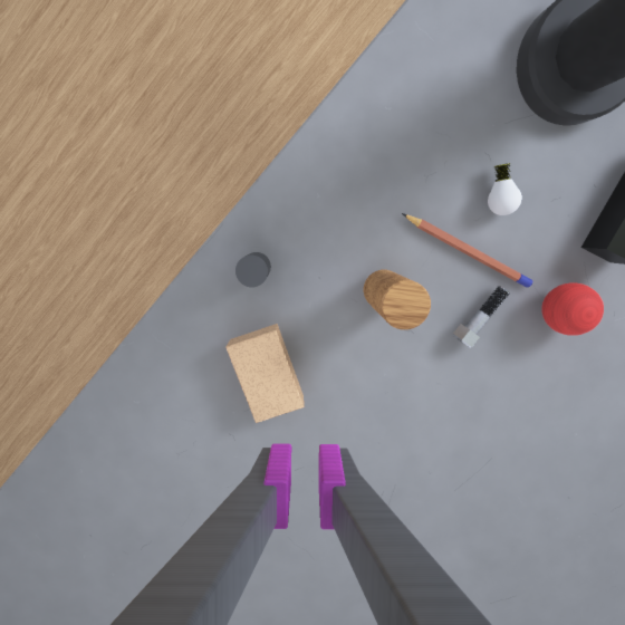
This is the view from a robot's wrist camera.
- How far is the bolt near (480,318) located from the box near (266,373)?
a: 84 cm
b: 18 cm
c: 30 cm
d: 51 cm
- b
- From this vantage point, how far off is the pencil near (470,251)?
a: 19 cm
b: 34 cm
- b
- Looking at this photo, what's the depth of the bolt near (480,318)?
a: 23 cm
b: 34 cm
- b
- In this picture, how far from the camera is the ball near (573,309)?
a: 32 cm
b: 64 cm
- a
